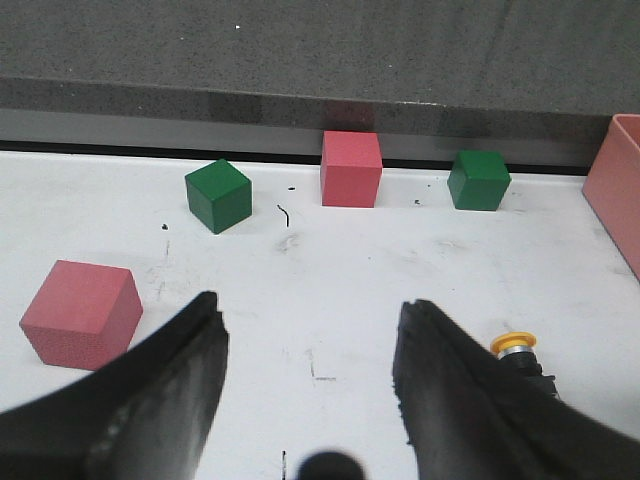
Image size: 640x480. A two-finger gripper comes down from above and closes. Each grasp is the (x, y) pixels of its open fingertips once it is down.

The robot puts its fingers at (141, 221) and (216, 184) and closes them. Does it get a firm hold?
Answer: No

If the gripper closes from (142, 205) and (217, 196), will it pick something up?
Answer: No

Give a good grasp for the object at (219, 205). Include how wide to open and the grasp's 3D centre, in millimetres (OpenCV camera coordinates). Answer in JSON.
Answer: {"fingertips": [[175, 203], [261, 195]], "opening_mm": 87, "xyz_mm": [-106, -19, 510]}

